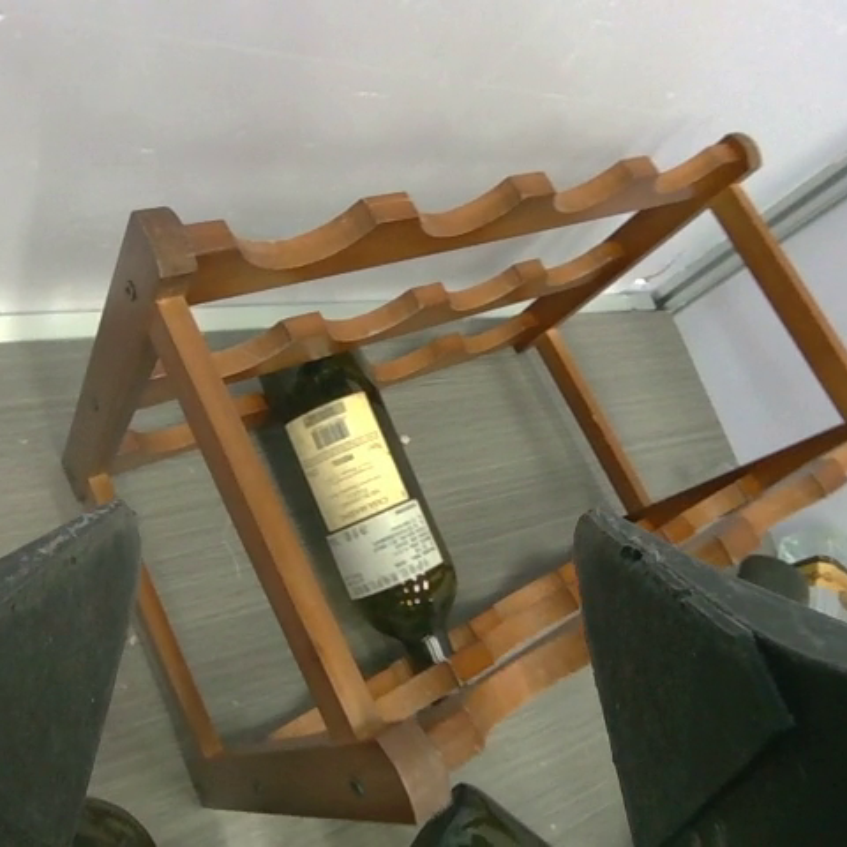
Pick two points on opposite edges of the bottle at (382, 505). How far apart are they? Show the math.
True size ≈ 6.8 cm
Edges: (327, 530), (421, 489)
Size in pixels = √((421 - 327)² + (530 - 489)²) = 103 px
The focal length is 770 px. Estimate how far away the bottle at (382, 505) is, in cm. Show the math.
Depth = focal length × true size / size in pixels = 770 × 6.8 / 103 = 50.8 cm
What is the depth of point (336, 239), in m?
0.34
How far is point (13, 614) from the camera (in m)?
0.10
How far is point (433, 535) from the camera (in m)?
0.51
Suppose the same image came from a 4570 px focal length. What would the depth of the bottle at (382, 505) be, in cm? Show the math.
Depth = focal length × true size / size in pixels = 4570 × 6.8 / 103 = 301.7 cm
